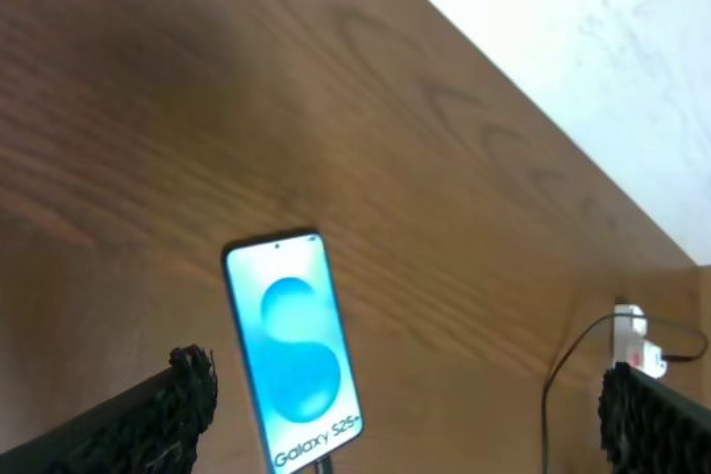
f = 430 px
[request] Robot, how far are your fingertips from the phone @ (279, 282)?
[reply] around 21.8 centimetres
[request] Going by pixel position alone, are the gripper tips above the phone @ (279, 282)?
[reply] no
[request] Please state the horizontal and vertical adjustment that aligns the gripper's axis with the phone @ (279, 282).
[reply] left 8.8 centimetres, down 8.6 centimetres
